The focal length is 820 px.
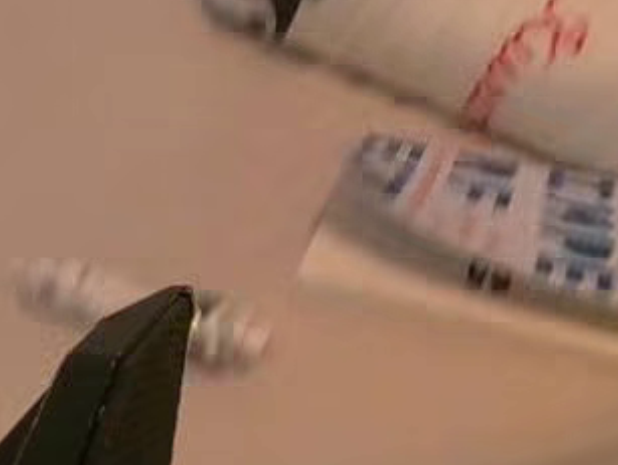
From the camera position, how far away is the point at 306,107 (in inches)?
22.64

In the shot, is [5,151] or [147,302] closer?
[147,302]

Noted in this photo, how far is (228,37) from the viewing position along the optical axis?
2.080 feet

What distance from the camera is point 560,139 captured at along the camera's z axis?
511 millimetres

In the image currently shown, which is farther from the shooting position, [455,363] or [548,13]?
[548,13]

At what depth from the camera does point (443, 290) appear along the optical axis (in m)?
0.440

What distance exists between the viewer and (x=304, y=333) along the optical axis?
433mm

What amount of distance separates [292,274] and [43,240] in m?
0.143

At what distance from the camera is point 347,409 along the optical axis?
1.321 ft

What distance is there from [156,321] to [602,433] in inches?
13.97

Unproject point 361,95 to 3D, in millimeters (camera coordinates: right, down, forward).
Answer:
(39, -99, 587)

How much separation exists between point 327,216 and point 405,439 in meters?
0.145

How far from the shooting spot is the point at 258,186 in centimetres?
51.5

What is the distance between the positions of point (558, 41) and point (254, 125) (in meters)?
0.208

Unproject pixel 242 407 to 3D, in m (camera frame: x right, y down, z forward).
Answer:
(-0.032, 0.086, 0.402)

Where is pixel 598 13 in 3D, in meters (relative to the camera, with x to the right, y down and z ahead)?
(0.181, -0.137, 0.493)

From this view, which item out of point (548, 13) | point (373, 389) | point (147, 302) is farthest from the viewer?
point (548, 13)

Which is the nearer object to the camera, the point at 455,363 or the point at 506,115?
the point at 455,363

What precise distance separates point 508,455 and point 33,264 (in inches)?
10.35

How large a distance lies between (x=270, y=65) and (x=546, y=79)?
0.210 meters

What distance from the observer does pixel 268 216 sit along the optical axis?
49.5 centimetres

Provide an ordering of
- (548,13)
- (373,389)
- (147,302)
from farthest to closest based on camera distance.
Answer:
(548,13) > (373,389) > (147,302)

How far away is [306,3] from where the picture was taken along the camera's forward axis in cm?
56.9
